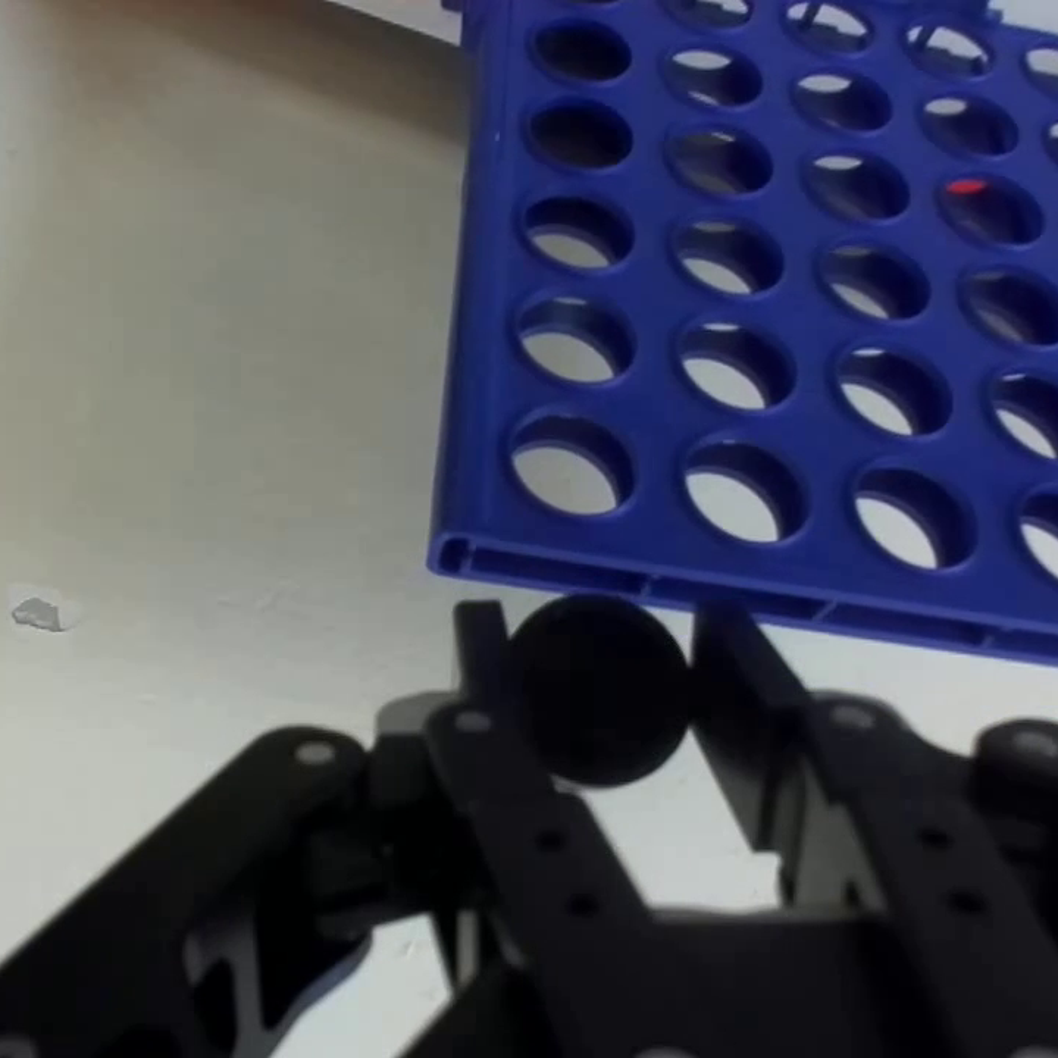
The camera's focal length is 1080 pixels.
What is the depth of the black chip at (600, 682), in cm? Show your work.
True size: about 3.0 cm
Opposite edges: (600, 595), (600, 788)
Size in pixels = 788 - 595 = 193 px
Distance from the camera = focal length * true size / size in pixels = 1080 * 3.0 / 193 = 16.8 cm
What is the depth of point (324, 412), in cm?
35.0
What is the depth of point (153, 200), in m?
0.368
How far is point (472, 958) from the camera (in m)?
0.107
